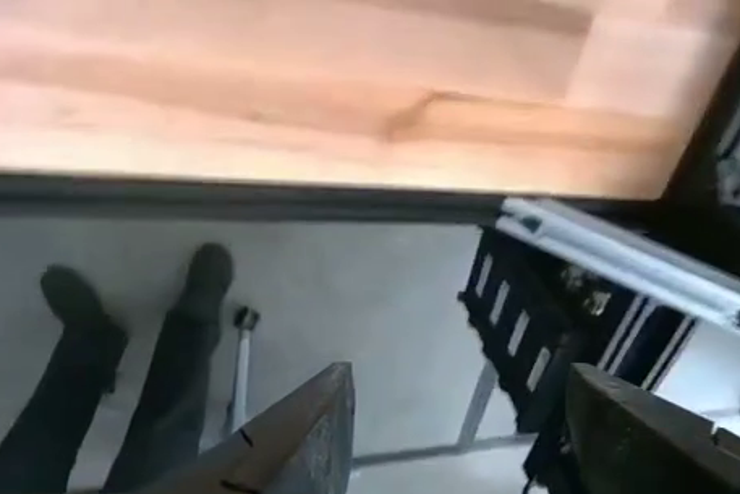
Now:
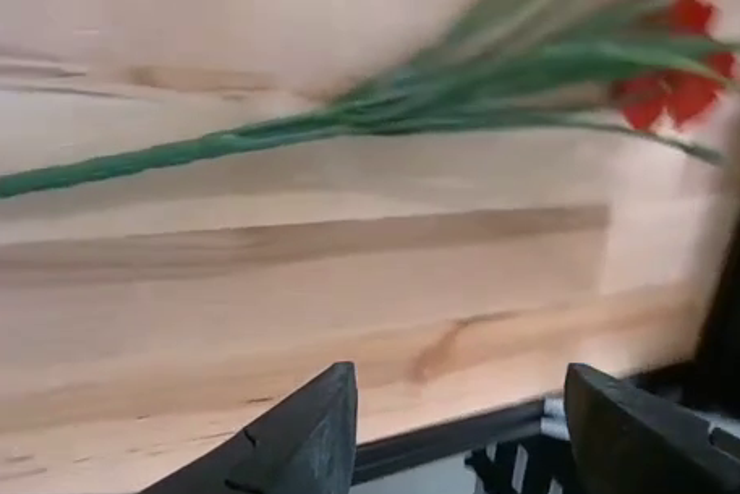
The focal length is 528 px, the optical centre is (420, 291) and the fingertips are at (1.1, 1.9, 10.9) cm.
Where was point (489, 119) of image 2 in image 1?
out of view
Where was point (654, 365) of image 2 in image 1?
[620, 196]
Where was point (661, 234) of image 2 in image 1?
[643, 59]
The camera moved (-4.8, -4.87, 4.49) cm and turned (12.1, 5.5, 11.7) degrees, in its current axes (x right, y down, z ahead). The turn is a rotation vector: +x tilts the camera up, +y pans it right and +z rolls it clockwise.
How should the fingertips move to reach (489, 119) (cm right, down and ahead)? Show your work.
In image 1: out of view, so can't triangulate
Depth by eye ≈ 17.5 cm
Right of the camera = (x − centre x) × depth ÷ focal length = (489 − 420) × 17.5 ÷ 528 = 2.3 cm
Down from the camera = (y − centre y) × depth ÷ focal length = (119 − 291) × 17.5 ÷ 528 = -5.7 cm
Offset = (right, down, depth) − fingertips = (2.3, -5.7, 17.5) − (1.1, 1.9, 10.9) = (1.2, -7.6, 6.6) cm
Would closing now pinch that exact spot? no
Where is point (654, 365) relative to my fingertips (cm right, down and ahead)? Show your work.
In image 1: (620, 196)
Lens distortion: small
With the camera's turn undone = (620, 196) rotated by (-12.1, -5.5, -11.7) degrees = (549, 277)
Parallax in x = 549 − 654 = -105 px
Pixels from centre = 549 − 420 = 129 px
Depth = (focal length × move right − pixels from centre × move ahead) ÷ parallax = (528 × (-4.8) − 129 × 4.49) ÷ (-105) = (-2534.4 − 579.21) ÷ (-105) = -3113.61 ÷ (-105) = 29.7 cm
Right of the camera ≈ 13.3 cm
Down from the camera ≈ 4.1 cm
Offset = (right, down, depth) − fingertips = (13.3, 4.1, 29.7) − (1.1, 1.9, 10.9) = (12.2, 2.2, 18.8) cm
Would closing now pinch that exact spot? no
